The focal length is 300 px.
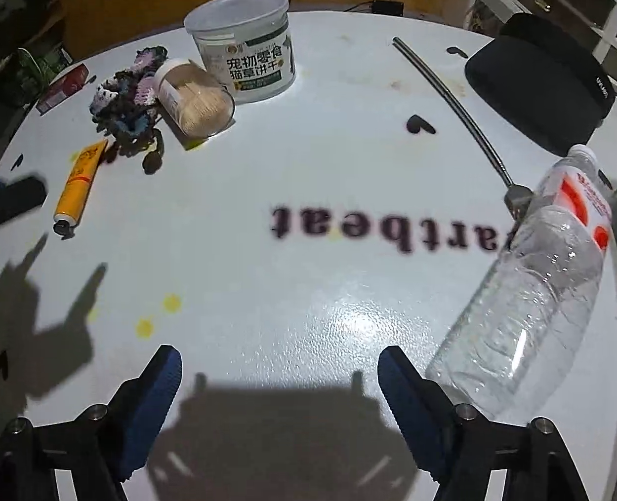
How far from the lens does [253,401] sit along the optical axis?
0.16 m

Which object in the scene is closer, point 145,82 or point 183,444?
point 183,444

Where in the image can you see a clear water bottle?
(530,296)

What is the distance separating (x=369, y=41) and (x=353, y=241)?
26.0 cm

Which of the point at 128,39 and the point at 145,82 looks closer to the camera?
the point at 145,82

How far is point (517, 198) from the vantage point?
0.19 meters

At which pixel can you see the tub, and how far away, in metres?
[244,44], 0.193 metres

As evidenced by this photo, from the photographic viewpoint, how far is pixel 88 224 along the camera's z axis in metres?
0.21

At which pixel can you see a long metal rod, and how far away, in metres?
(451, 103), 0.240 metres

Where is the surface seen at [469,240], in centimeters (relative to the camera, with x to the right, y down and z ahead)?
(11.0, -0.8, 18.8)

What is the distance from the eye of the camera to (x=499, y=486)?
0.12 m

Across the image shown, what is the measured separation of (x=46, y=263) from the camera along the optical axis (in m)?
0.20

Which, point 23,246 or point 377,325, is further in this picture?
point 23,246

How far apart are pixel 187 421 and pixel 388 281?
0.15 m

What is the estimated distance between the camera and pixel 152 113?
23.8 centimetres

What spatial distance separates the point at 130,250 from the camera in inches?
7.88

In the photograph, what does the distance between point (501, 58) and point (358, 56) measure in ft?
0.53

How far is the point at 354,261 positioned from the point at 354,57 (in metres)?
0.23

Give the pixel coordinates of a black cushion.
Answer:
(540,79)

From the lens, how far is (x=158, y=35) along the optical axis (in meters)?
0.35

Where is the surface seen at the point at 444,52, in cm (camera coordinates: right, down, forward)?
(16.6, -23.6, 27.9)
